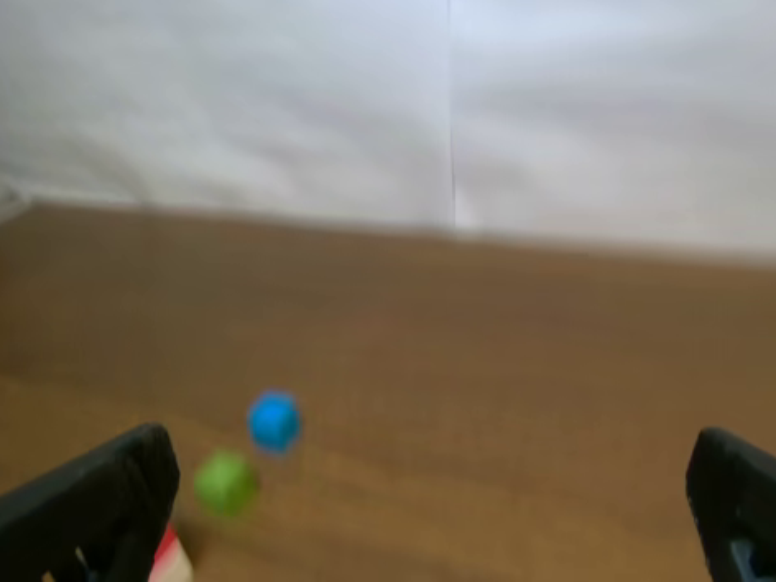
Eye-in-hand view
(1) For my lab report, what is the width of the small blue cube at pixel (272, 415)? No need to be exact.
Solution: roughly 36 mm
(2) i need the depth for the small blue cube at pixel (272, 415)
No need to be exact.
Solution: roughly 391 mm
